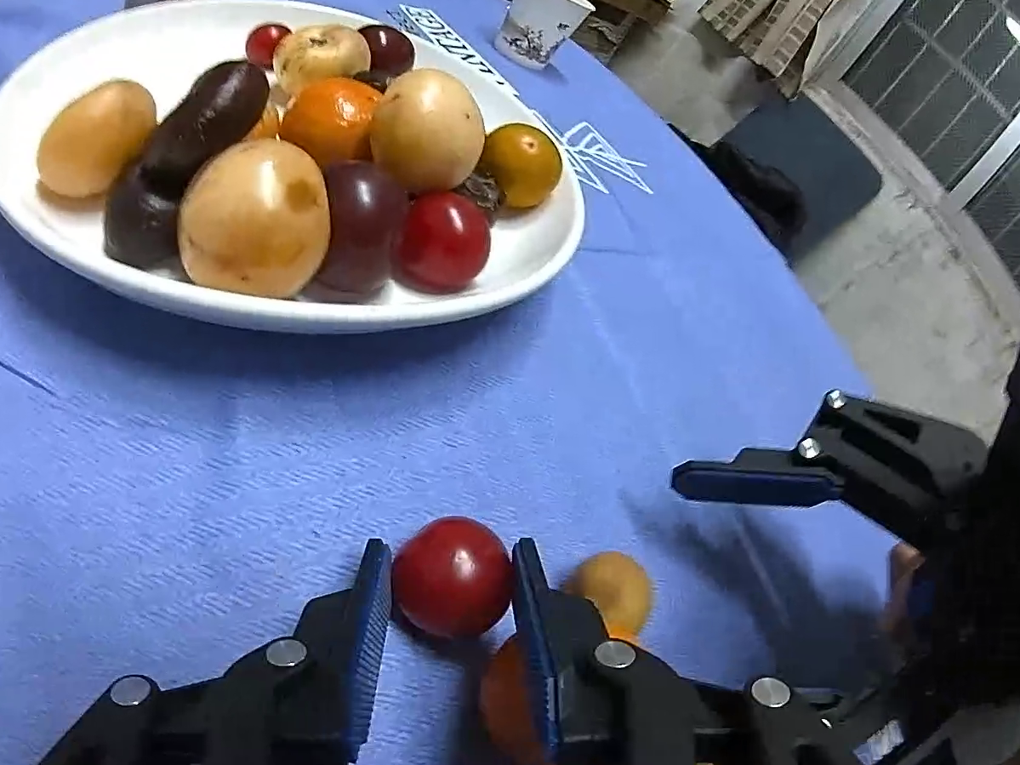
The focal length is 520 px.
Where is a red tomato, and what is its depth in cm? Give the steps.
Position in the image: (451, 579)
Opposite edges: (411, 622), (497, 537)
Size in the image = sqrt((497 - 411)^2 + (622 - 537)^2) = 121 px
Physical size ≈ 2.9 cm
Depth = focal length * physical size / size in the image = 520 * 2.9 / 121 = 12.5 cm
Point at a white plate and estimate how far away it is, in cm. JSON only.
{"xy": [162, 48], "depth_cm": 18.6}
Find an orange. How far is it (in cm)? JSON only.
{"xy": [522, 156], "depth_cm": 19.4}
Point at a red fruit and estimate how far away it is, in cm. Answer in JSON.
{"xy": [441, 248], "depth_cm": 15.9}
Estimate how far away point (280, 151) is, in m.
0.11
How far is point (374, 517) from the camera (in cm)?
14.1
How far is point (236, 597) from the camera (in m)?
0.12
